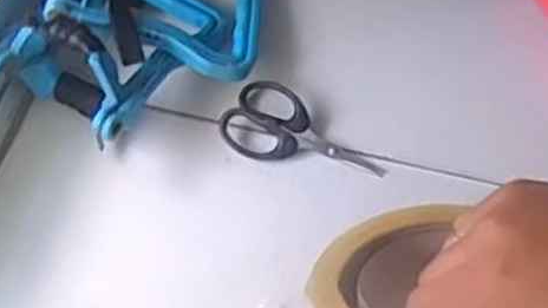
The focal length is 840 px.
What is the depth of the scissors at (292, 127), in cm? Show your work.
Opposite edges: (266, 80), (380, 177)
Real size across the view ≈ 9.9 cm
Apparent size = sqrt((380 - 266)^2 + (177 - 80)^2) = 150 px
Depth = focal length * real size / apparent size = 840 * 9.9 / 150 = 55.4 cm
